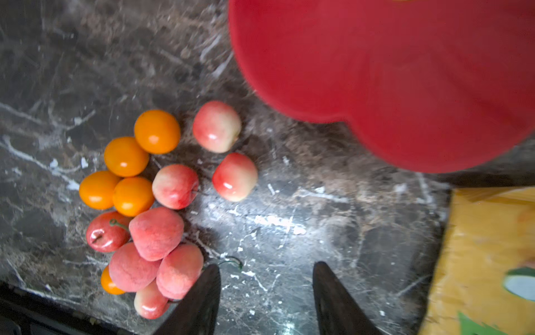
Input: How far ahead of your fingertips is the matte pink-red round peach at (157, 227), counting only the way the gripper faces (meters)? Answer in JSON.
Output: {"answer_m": 0.052}
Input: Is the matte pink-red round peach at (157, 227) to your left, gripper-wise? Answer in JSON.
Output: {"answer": true}
